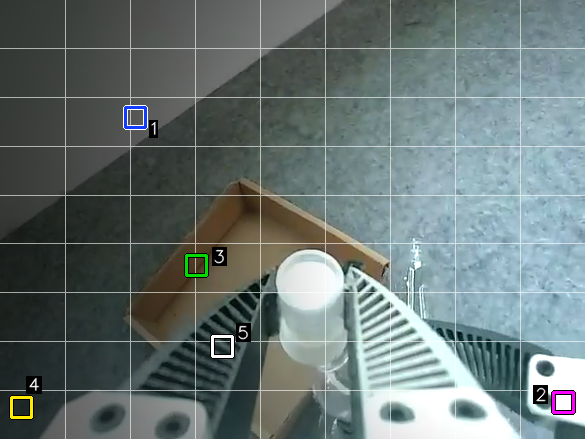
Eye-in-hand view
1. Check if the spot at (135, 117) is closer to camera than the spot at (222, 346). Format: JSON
{"result": false}
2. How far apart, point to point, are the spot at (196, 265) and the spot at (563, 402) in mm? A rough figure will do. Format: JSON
{"result_mm": 306}
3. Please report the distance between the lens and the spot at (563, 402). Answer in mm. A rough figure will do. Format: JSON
{"result_mm": 125}
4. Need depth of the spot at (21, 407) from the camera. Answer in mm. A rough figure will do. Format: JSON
{"result_mm": 352}
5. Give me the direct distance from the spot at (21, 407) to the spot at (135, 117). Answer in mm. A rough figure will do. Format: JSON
{"result_mm": 298}
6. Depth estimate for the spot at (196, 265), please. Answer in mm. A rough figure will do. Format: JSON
{"result_mm": 380}
